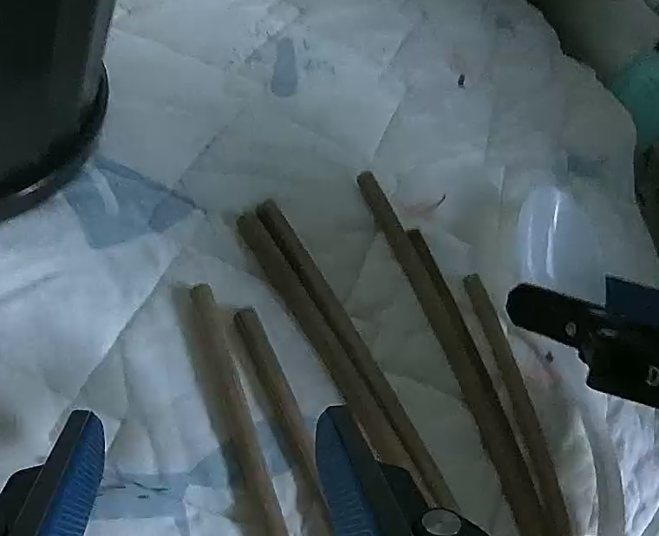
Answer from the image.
Of point (69, 3) and point (149, 40), which is a longer way from the camera? Reply in plain English.
Point (149, 40), it's more distant.
How far into the scene is point (555, 168), counting from the camera? Round it. Reply in plain English.
Close to 13 inches.
Quick check: how far is point (637, 59) from point (149, 40)? Round it. Reply in plain English.
Roughly 16 inches in a straight line.
Which is further into the scene, point (637, 59) or point (150, 423)? Reply in plain English.
point (637, 59)
How far would I have to move to get from point (400, 265) to point (555, 168) in a straight line? Round it. Reply in plain English.
Somewhere around 7 inches.
Point (212, 106) is how far from the camera? Round it. Reply in plain English.
Its depth is about 8 inches.
